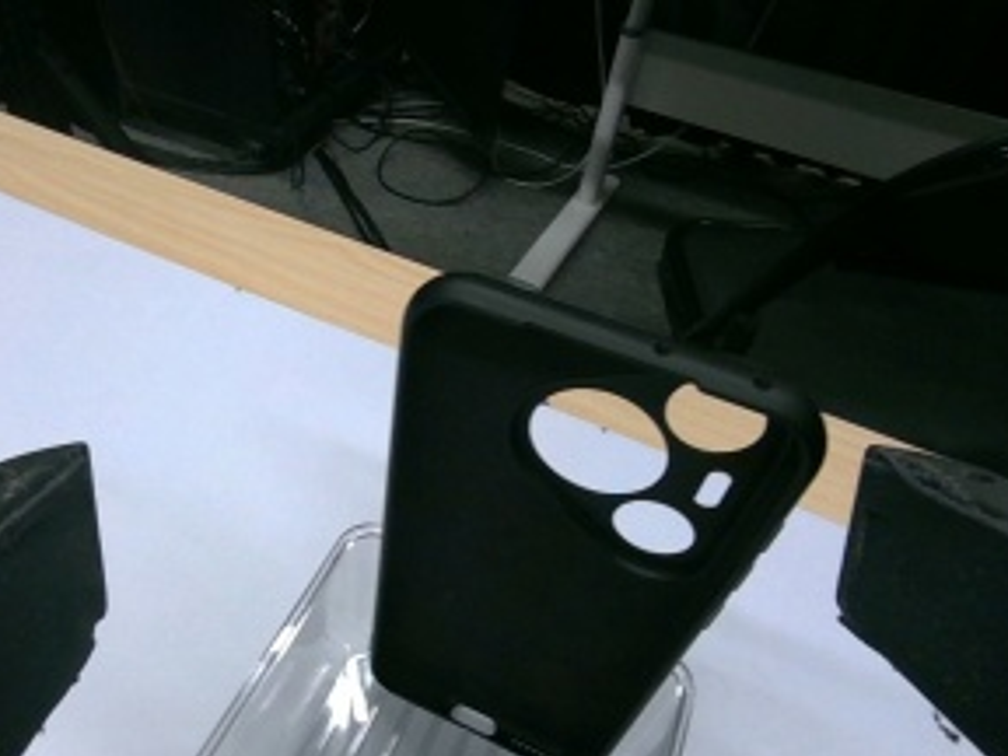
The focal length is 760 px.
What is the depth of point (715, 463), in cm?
14.2
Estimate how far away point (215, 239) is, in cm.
46.5
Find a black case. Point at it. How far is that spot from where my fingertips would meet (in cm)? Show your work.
Where the fingertips would meet: at (461, 463), depth ≈ 11.2 cm
Black case: at (540, 621), depth ≈ 19.1 cm
Ahead = object depth − fingertip depth = 19.1 − 11.2 = 7.9 cm
Right of the fingertips ≈ 2.6 cm
Down from the fingertips ≈ 4.5 cm
Total distance = √(ahead² + right² + down²) = √(7.9² + 2.6² + 4.5²) = 9.5 cm
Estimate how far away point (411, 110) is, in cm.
195.3
